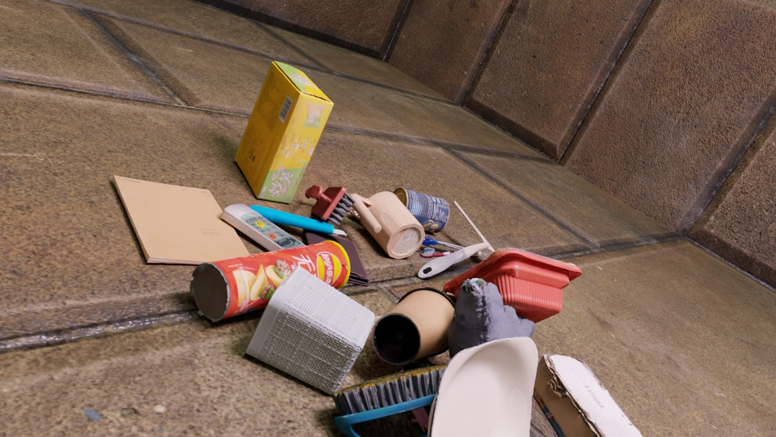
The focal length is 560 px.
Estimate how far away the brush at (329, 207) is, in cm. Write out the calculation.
Opposite edges: (306, 197), (351, 197)
True size parallel to the image plane ~ 7.8 cm
Apparent size = 351 - 306 = 45 px
Distance from the camera = focal length * true size / apparent size = 560 * 7.8 / 45 = 97.1 cm
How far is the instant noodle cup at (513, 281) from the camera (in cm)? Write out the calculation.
Opposite edges: (456, 276), (560, 311)
True size parallel to the image plane ~ 17.6 cm
Apparent size = sqrt((560 - 456)**2 + (311 - 276)**2) = 110 px
Distance from the camera = focal length * true size / apparent size = 560 * 17.6 / 110 = 89.6 cm
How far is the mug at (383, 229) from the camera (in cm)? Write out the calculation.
Opposite edges: (353, 193), (408, 257)
True size parallel to the image plane ~ 15.1 cm
Apparent size = sqrt((408 - 353)**2 + (257 - 193)**2) = 84 px
Distance from the camera = focal length * true size / apparent size = 560 * 15.1 / 84 = 100.7 cm
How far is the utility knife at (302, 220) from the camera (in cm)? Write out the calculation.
Opposite edges: (253, 210), (346, 233)
True size parallel to the image plane ~ 15.6 cm
Apparent size = sqrt((346 - 253)**2 + (233 - 210)**2) = 96 px
Distance from the camera = focal length * true size / apparent size = 560 * 15.6 / 96 = 91.0 cm
